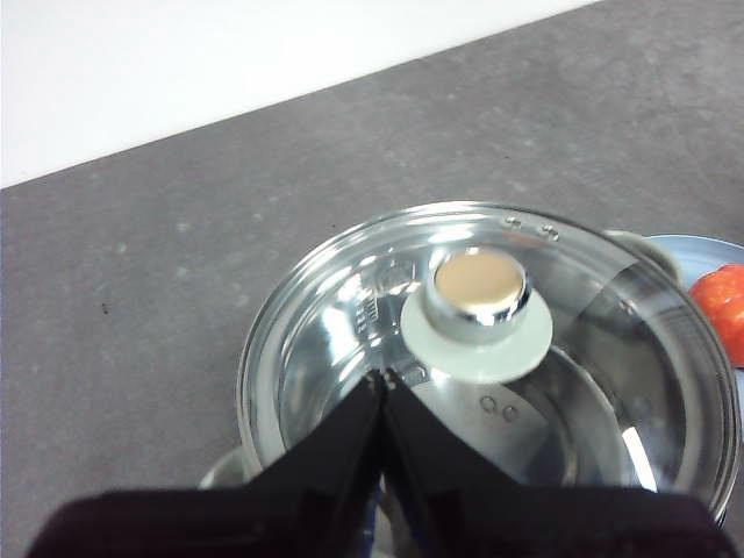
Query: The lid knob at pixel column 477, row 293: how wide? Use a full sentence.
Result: In reality, the lid knob at pixel column 477, row 293 is 42 mm wide.
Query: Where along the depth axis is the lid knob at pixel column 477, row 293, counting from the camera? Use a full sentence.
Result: The lid knob at pixel column 477, row 293 appears at a camera distance of 227 mm.
